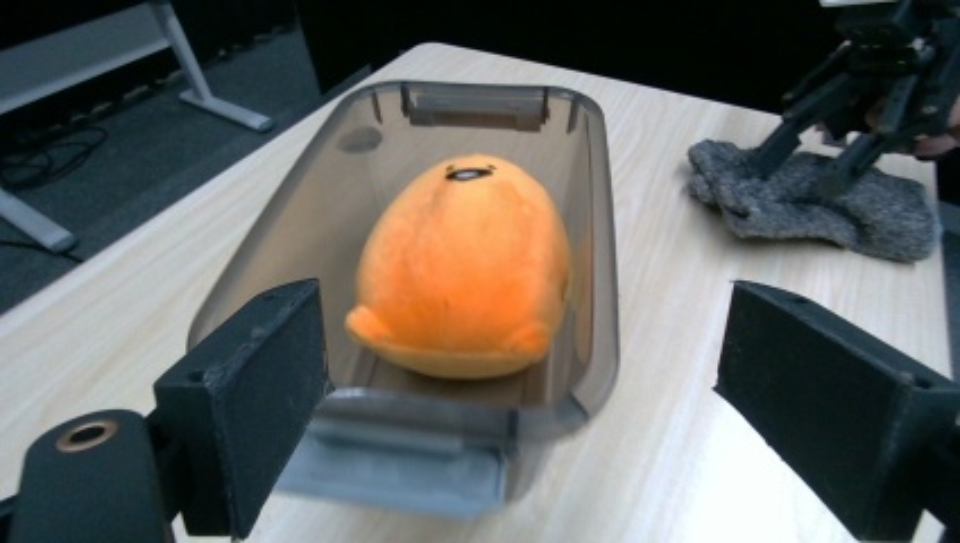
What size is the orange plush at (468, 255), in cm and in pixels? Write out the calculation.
Physical size ≈ 13.2 cm
Edges: (439, 377), (493, 158)
Size in the image = √((493 − 439)² + (377 − 158)²) = 226 px
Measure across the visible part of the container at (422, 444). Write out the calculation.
Physical size ≈ 16.5 cm
Edges: (211, 290), (616, 306)
Size in the image = √((616 − 211)² + (306 − 290)²) = 405 px
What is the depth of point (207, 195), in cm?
46.3
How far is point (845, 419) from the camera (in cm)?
7.0
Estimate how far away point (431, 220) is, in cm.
26.6
